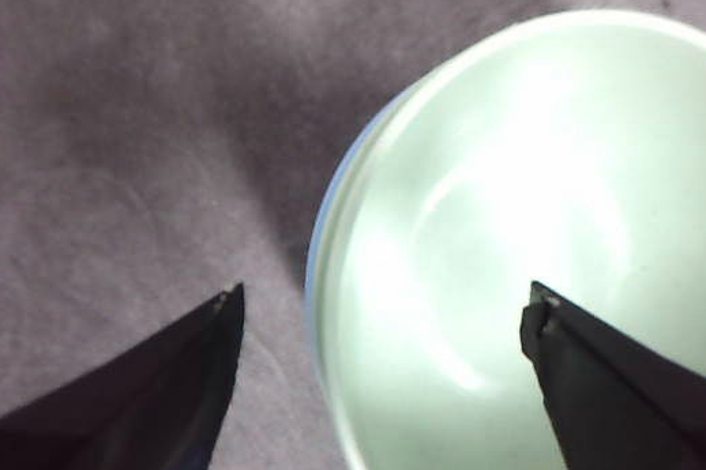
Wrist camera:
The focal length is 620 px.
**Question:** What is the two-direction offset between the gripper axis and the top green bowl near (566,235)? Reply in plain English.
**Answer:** Move the gripper 2.5 inches to the right and 1.0 inches down.

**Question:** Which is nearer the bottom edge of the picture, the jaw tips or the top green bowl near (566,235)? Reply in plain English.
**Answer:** The jaw tips are closer to the bottom edge than the top green bowl near (566,235).

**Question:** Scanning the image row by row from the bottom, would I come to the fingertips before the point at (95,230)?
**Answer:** Yes.

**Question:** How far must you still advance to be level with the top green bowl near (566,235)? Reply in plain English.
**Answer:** 3.4 inches from the fingertips.

